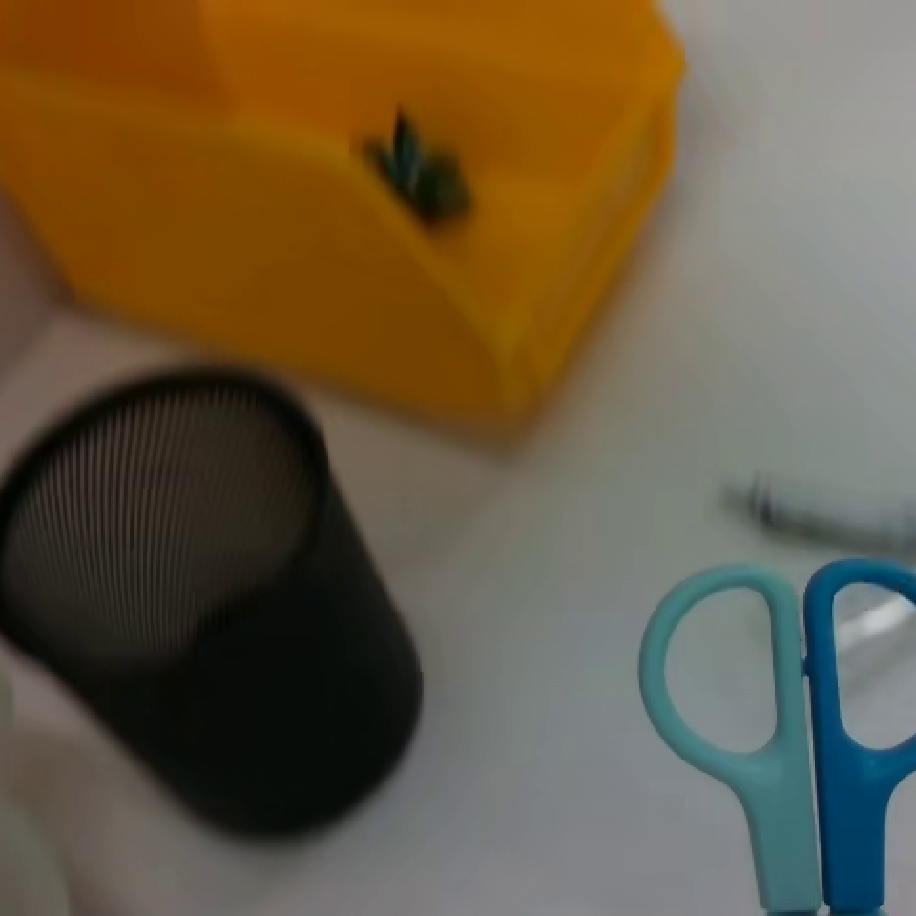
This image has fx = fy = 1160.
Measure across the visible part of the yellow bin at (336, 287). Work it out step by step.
Physical size ≈ 22.2 cm
Edges: (23, 219), (647, 219)
Size in the image = 647 − 23 = 624 px
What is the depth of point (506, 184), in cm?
45.8
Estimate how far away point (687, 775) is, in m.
0.320
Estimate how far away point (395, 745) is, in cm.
33.0
